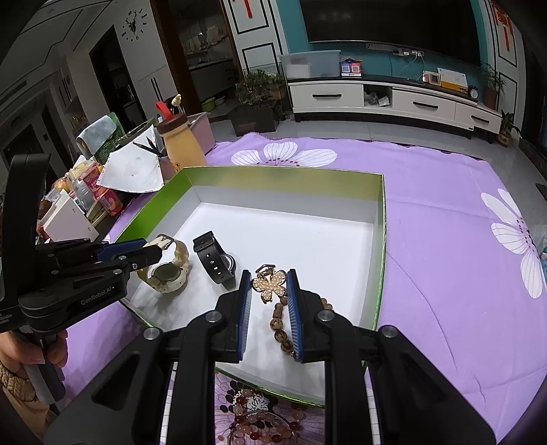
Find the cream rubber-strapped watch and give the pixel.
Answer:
(168, 270)

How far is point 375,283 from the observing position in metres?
0.134

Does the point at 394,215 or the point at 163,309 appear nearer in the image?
the point at 163,309

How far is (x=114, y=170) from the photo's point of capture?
36.9cm

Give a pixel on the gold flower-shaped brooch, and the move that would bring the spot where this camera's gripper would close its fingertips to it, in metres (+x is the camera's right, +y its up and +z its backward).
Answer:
(270, 282), offset (-0.001, 0.001, 0.007)

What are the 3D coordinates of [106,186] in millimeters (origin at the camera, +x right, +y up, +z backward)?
(-316, 70, -309)

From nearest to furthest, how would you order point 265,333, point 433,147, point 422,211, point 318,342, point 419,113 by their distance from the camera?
1. point 318,342
2. point 265,333
3. point 422,211
4. point 433,147
5. point 419,113

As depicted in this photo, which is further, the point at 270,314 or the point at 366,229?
the point at 366,229

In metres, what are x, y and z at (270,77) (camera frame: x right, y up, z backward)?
(0.000, 1.287, -1.557)

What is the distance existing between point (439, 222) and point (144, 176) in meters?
0.537

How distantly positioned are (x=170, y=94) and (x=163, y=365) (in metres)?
2.919

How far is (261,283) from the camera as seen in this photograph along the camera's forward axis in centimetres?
12.3

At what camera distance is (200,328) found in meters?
0.067

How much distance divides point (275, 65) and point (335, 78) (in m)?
0.641

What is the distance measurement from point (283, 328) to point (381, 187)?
0.163 m

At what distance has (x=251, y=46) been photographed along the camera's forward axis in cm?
147.5

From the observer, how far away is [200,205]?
338 millimetres

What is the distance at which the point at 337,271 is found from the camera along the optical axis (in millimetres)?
206

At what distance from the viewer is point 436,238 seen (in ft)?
0.661
